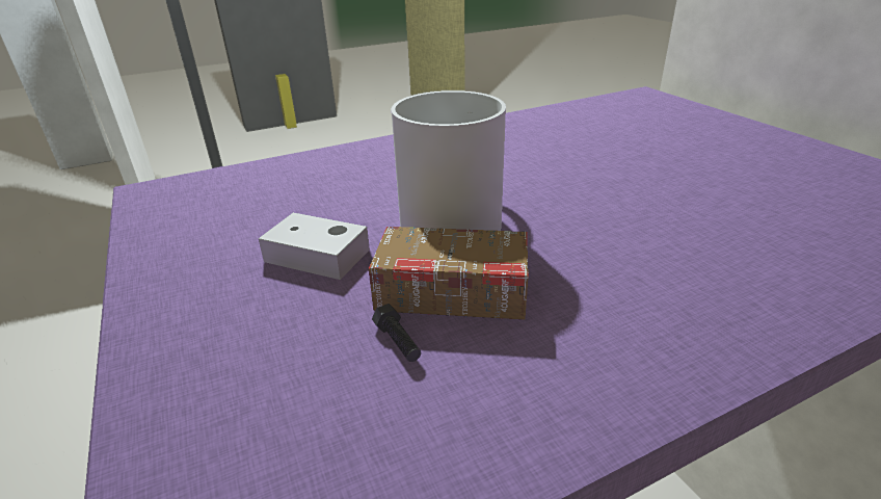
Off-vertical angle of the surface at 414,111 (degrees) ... 0
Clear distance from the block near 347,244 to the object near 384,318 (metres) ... 0.06
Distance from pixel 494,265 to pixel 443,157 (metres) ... 0.09
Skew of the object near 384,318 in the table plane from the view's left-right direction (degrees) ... 61
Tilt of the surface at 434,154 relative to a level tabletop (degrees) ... 90
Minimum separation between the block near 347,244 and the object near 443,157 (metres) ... 0.03
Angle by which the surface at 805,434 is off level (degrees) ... 90
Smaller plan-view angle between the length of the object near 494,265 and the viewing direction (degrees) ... 82
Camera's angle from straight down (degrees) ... 58
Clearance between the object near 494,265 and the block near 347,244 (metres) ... 0.03
